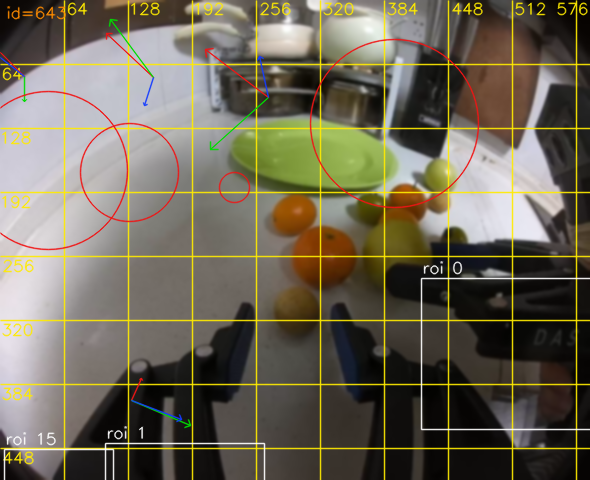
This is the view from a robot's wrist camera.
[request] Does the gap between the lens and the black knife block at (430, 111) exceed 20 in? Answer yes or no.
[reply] no
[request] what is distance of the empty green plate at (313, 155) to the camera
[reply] 11.0 in from the camera.
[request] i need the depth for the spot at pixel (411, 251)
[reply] 4.9 in, roughly.
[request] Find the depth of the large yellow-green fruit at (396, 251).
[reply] I'd say 4.9 in.
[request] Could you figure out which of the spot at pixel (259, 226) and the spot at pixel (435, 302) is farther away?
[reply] The spot at pixel (259, 226), by depth.
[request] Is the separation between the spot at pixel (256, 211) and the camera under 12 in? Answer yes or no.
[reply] yes
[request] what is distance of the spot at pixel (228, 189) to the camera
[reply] Estimated at 8.9 in.
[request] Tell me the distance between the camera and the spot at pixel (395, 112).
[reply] Looks like 18.2 in.
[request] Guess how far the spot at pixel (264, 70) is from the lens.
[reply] Estimated at 12.8 in.
